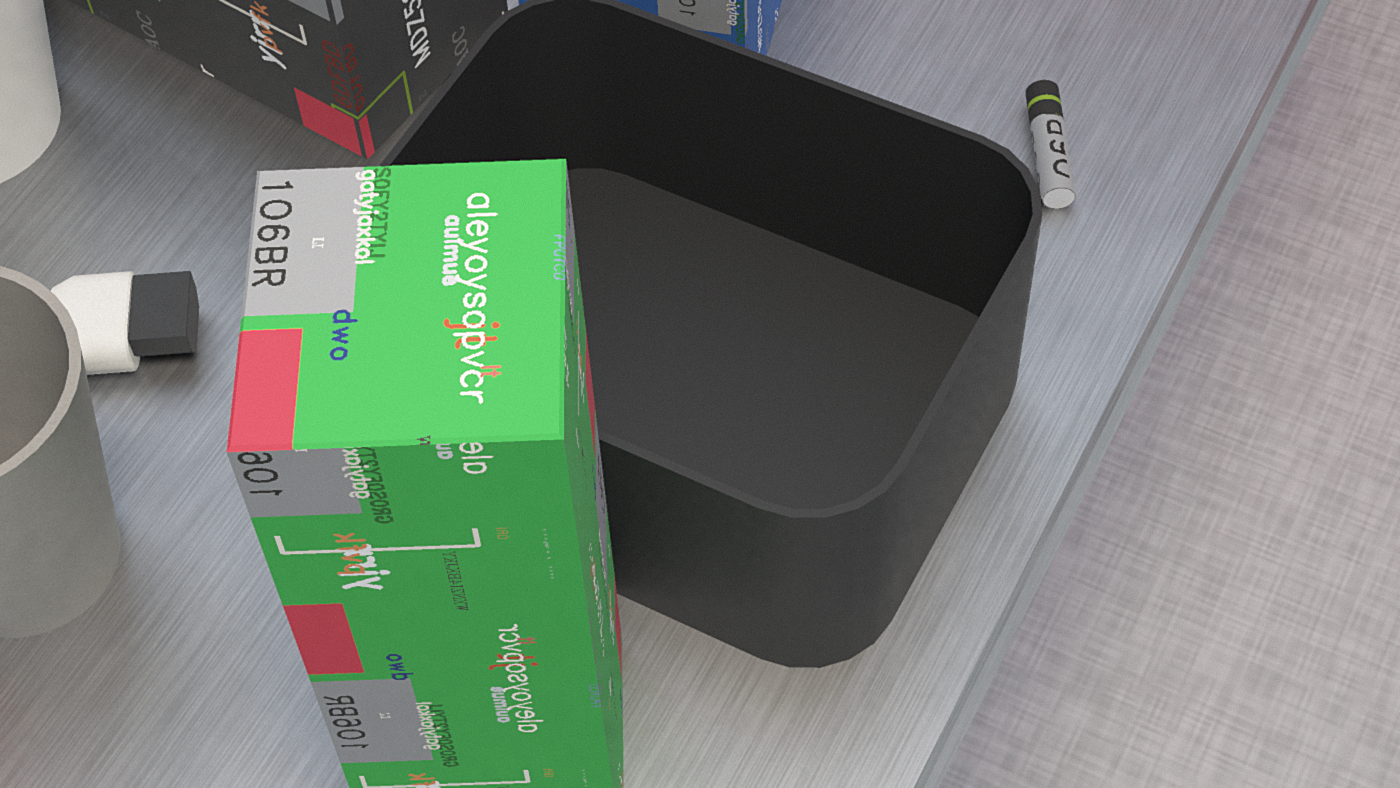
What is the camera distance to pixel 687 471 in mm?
547

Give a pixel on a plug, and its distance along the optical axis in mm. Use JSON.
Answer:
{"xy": [131, 316], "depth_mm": 656}

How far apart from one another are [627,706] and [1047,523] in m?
0.13

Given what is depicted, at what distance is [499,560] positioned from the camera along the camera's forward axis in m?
0.44

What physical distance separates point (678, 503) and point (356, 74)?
0.20 meters

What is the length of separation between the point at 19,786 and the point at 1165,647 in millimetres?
1114

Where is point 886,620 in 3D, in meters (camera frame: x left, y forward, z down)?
(-0.050, 0.604, 0.061)

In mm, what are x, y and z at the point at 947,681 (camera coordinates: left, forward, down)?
(-66, 599, 76)

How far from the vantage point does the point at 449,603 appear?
0.45 m

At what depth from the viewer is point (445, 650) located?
1.543 ft

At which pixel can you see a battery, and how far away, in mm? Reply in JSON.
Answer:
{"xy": [1050, 144], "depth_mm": 690}

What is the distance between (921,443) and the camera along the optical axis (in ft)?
1.81

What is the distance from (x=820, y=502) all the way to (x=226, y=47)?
24.2 cm

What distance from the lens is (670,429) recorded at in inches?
25.32

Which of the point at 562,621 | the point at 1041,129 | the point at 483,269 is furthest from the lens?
the point at 1041,129

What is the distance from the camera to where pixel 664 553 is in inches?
22.98

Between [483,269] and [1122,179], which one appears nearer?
[483,269]

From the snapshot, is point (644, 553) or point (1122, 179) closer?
point (644, 553)

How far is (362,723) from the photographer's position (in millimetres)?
497
